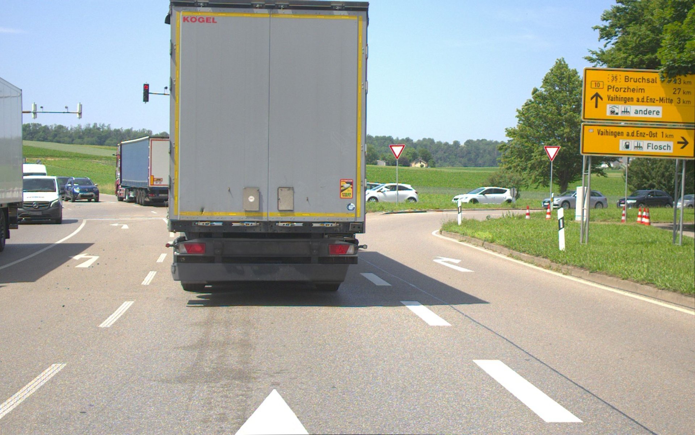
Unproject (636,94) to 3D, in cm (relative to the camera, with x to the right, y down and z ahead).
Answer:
(683, -278, 2913)

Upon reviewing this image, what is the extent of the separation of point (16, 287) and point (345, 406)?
36.0 ft

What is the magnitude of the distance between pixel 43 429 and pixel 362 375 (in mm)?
3332

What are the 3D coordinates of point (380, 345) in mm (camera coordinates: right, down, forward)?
(359, 1325, 12507)

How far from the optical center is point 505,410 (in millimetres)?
8912

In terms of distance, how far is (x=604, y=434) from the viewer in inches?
317

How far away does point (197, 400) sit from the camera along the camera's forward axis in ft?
29.8

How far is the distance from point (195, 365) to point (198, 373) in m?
0.56

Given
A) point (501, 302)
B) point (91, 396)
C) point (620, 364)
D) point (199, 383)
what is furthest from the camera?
point (501, 302)

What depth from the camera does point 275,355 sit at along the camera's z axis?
38.0 feet

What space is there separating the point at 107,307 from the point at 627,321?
6531mm

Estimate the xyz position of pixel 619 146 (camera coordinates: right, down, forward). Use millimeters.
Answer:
(6448, -1544, 29131)

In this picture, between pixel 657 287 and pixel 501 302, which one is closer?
pixel 501 302

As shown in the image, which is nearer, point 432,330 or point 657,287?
point 432,330

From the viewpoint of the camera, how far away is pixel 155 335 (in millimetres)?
12905

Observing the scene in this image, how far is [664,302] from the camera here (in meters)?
17.7

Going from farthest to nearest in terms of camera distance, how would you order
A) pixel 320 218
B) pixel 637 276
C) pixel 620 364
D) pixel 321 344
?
pixel 637 276
pixel 320 218
pixel 321 344
pixel 620 364

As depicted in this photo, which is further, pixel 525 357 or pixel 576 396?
pixel 525 357

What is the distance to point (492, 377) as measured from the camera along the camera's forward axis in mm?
10399

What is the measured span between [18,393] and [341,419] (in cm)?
256

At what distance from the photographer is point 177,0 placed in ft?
50.5

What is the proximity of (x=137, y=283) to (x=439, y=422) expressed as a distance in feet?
38.4

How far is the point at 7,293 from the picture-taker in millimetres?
17524
